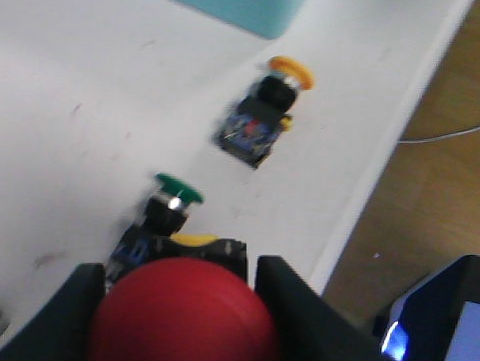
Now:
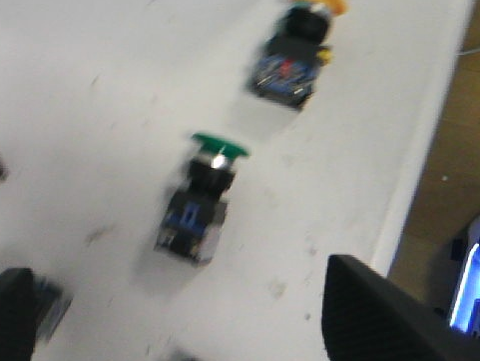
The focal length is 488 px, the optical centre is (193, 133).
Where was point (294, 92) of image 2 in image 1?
[254, 151]
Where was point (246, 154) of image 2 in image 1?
[200, 200]
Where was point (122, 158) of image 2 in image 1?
[88, 185]
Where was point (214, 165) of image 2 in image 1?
[170, 206]
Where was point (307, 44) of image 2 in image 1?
[274, 110]
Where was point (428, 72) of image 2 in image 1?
[370, 151]
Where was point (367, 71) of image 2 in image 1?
[319, 141]
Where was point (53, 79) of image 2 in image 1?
[34, 102]
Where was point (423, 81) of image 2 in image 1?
[365, 158]
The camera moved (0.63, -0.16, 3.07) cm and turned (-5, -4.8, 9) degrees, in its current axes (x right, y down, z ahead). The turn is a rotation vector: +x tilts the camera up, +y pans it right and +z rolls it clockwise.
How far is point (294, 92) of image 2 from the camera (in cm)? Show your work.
Match in image 1: (254, 151)
Lens distortion: small
Corrected for the turn = (254, 151) rotated by (5, 4.8, -9) degrees = (295, 95)
Shift in y = 95 - 92 = 3 px, too small to triangulate
Depth ~ 29.7 cm
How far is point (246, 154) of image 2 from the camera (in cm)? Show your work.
Match in image 1: (200, 200)
Lens distortion: small
Corrected for the turn = (200, 200) rotated by (5, 4.8, -9) degrees = (248, 152)
Shift in x = 248 - 246 = 2 px, too small to triangulate
Depth ~ 29.5 cm
